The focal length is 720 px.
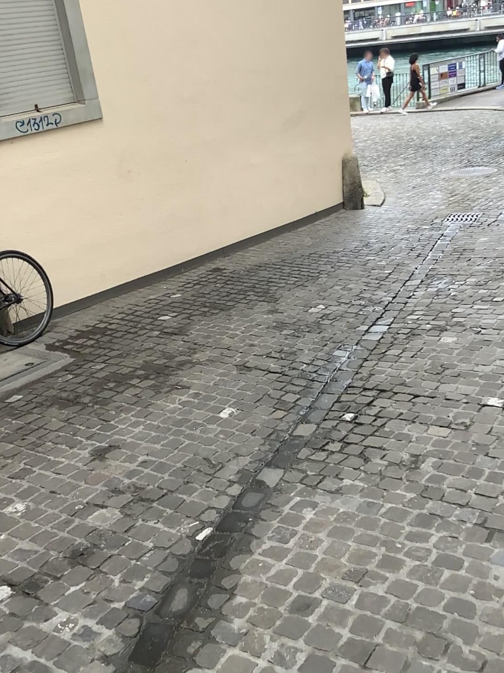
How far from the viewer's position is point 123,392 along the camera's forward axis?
422cm

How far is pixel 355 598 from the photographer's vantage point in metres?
2.30

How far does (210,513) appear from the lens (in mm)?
2904

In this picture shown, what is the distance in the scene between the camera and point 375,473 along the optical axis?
3.05 m

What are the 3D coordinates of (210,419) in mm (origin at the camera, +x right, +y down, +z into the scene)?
(-217, 437, 3768)

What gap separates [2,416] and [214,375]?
1220 millimetres

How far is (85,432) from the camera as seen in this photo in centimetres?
374

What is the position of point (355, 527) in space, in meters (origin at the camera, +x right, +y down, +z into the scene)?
(0.39, 0.72, 2.69)

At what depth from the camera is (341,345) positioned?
4.59 meters

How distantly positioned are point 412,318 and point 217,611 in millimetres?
2988

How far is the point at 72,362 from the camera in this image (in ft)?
15.7

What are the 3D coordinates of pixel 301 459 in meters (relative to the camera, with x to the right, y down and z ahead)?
(0.23, 0.56, 3.26)

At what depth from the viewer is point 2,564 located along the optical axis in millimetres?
2719

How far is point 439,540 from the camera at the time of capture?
2.53 meters

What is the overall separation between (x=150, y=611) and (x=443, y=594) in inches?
37.8
